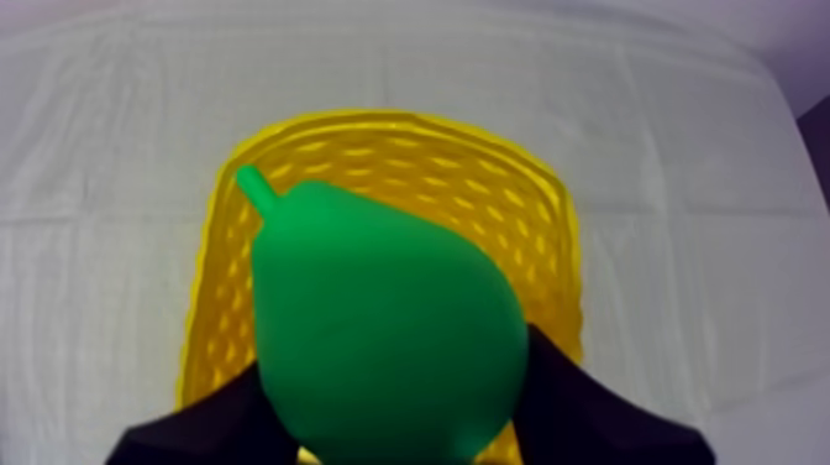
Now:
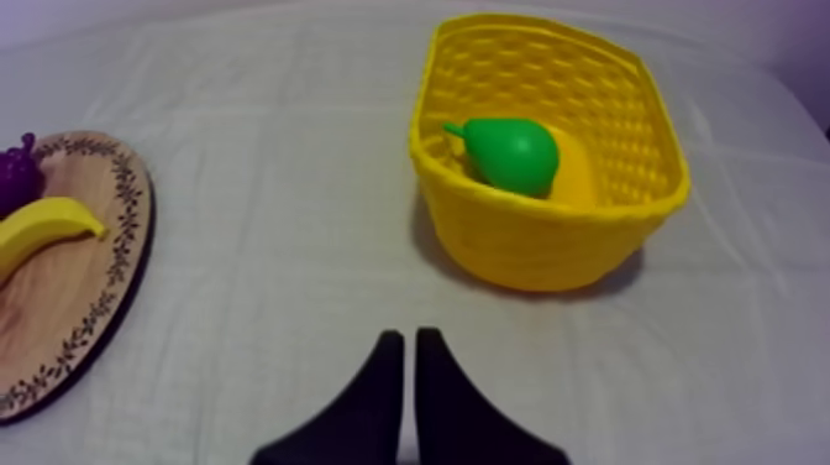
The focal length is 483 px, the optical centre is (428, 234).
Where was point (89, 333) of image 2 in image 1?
out of view
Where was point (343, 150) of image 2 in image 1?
[156, 286]
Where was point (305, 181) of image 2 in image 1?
[118, 339]
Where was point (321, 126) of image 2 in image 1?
[131, 244]
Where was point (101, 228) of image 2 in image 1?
out of view
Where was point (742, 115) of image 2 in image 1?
[716, 156]
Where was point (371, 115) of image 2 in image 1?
[188, 220]
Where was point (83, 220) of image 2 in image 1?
out of view
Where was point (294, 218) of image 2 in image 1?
[113, 395]
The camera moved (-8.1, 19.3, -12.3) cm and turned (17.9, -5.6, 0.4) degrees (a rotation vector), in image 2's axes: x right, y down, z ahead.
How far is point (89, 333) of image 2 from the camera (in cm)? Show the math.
In image 1: out of view, so can't triangulate
Depth by eye ≈ 26.2 cm
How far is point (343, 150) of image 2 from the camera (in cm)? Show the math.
In image 1: (156, 286)
Lens distortion: too large to triangulate
Depth by eye ≈ 39.5 cm
